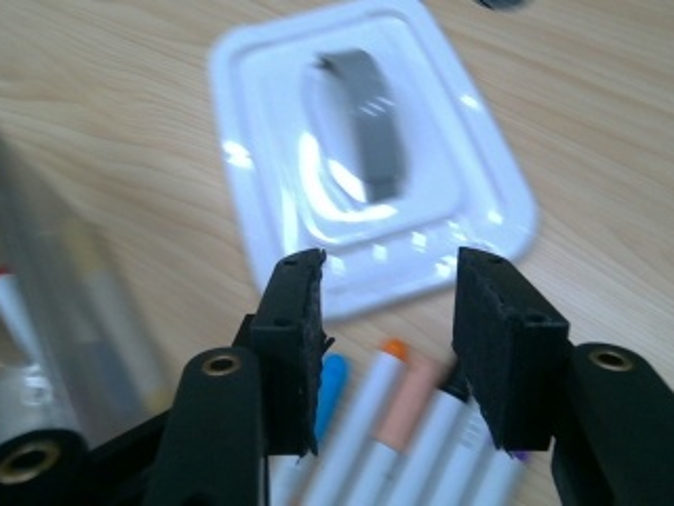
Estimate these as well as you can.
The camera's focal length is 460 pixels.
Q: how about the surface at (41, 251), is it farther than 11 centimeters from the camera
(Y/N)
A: Y.
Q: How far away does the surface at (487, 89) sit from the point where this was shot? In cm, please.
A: The camera is 31.4 centimeters from the surface at (487, 89).
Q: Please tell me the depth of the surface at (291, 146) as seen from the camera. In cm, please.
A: About 29.8 centimeters from the camera.
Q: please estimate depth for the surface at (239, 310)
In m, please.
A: The depth is 0.263 meters.
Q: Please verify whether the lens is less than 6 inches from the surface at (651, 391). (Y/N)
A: Y.
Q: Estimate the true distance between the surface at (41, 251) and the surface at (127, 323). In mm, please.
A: 110 millimeters
